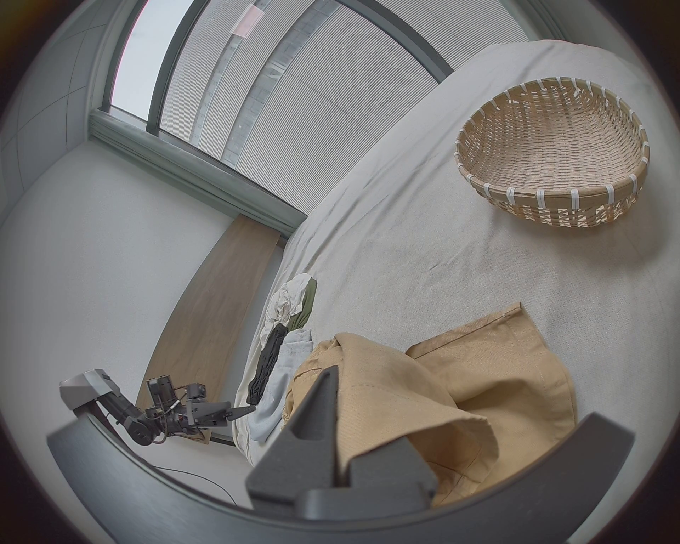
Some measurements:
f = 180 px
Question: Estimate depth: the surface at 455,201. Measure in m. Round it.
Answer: The depth is 0.28 m.

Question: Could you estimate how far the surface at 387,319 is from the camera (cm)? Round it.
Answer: About 30 cm from the camera.

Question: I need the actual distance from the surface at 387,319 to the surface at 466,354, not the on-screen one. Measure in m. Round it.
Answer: Estimated: 0.15 m.

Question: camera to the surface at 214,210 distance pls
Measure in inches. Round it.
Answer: 51 in from the camera.

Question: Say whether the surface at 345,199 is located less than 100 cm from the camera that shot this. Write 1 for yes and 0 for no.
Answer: 1

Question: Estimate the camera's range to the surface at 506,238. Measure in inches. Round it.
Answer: Around 7 in.

